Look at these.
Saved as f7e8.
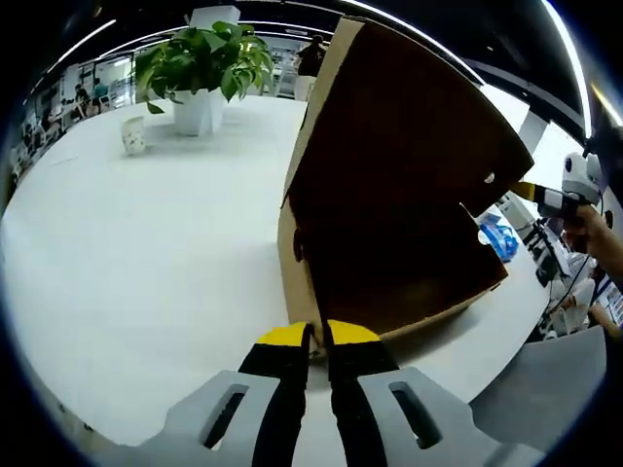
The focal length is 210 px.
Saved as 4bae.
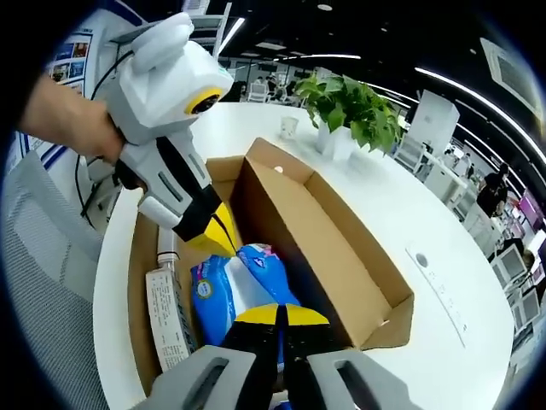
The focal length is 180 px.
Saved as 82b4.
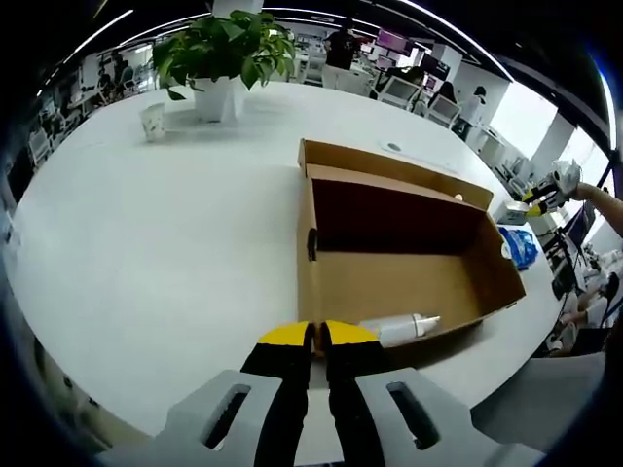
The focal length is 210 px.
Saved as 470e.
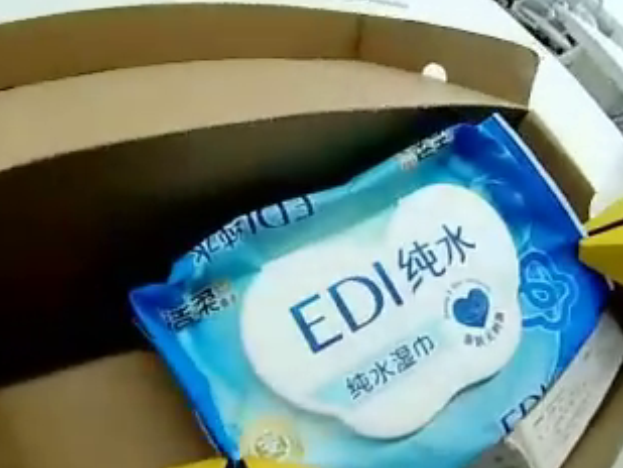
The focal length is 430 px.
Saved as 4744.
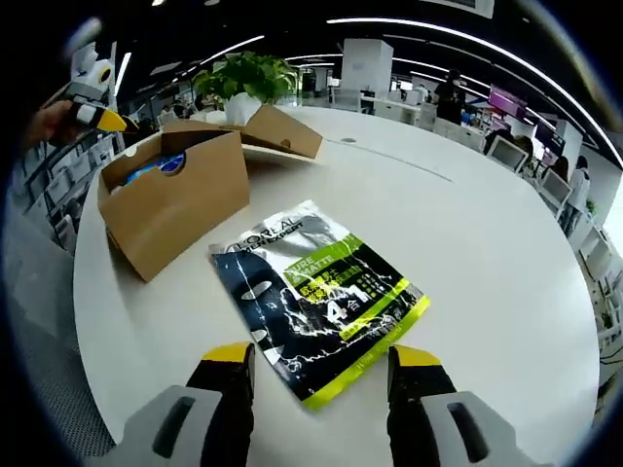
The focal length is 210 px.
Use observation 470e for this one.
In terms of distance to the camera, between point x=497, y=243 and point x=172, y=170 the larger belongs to point x=497, y=243.
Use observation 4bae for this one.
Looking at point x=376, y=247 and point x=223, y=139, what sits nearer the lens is point x=376, y=247.
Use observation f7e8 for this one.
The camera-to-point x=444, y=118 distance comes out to 15.9 cm.
